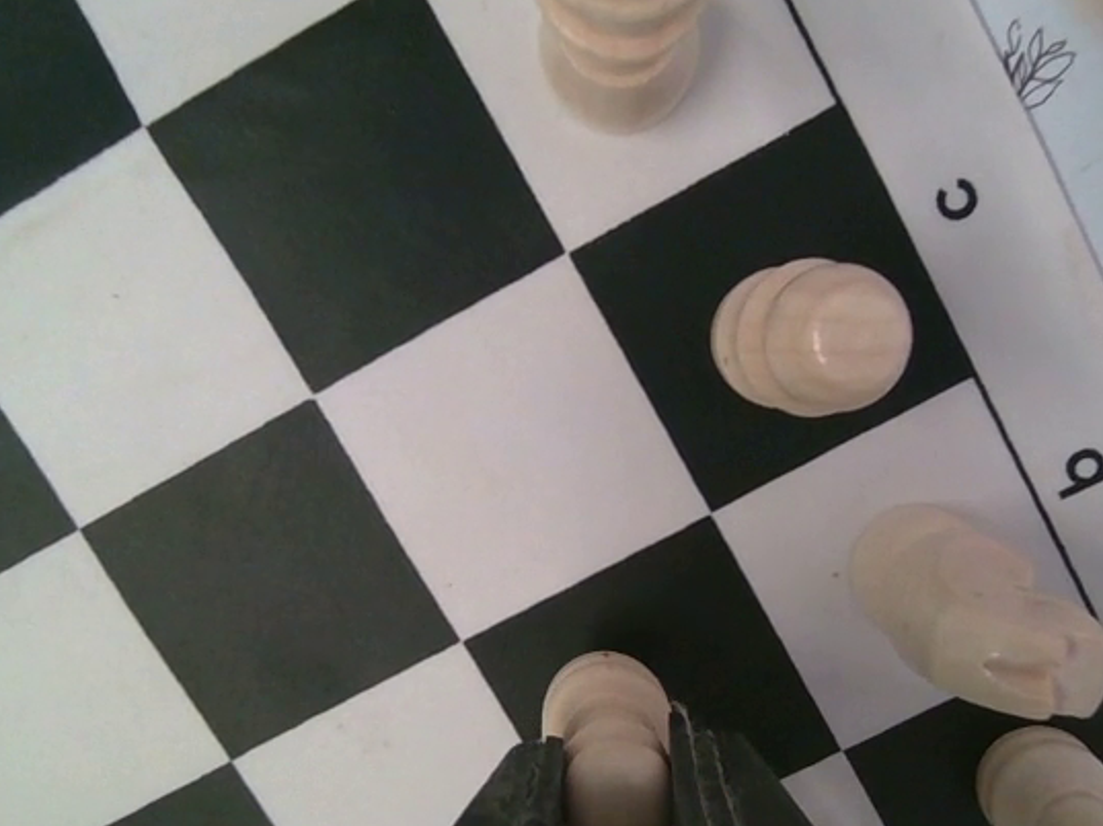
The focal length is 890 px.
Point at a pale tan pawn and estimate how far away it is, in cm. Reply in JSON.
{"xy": [604, 703], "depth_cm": 10.1}
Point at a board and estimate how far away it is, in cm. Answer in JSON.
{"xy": [253, 440], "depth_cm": 11.3}
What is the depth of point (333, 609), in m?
0.116
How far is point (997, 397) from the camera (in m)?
0.110
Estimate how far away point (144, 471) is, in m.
0.114
